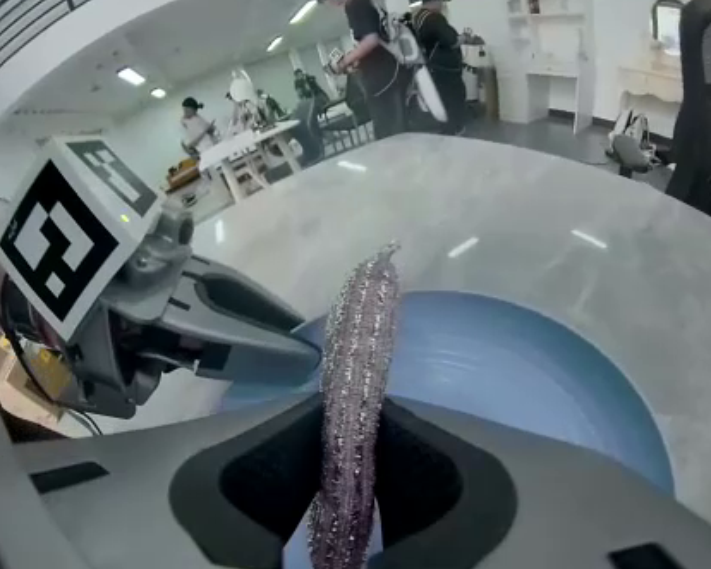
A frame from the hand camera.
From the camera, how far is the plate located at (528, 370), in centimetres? I'd say 14 centimetres.
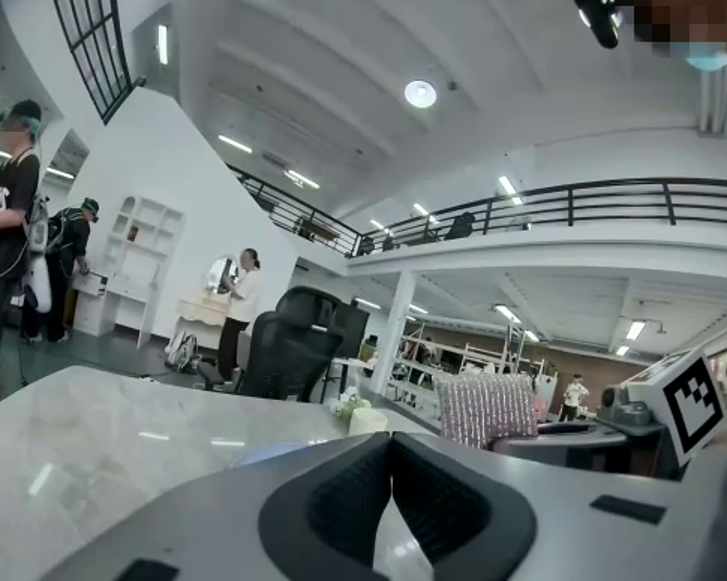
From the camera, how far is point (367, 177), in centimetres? I'd say 564 centimetres.
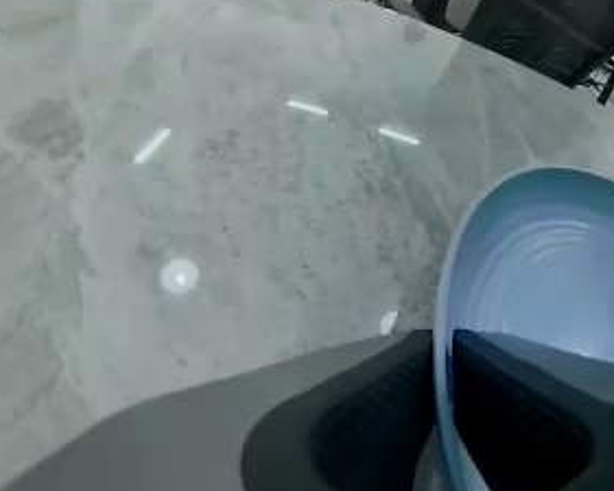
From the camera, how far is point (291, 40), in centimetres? I'd say 26 centimetres.
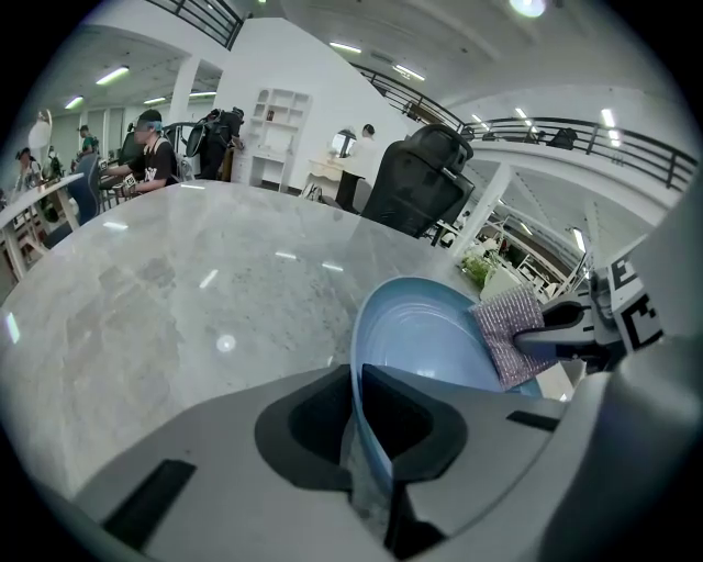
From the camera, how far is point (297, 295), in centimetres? I'd say 16 centimetres.
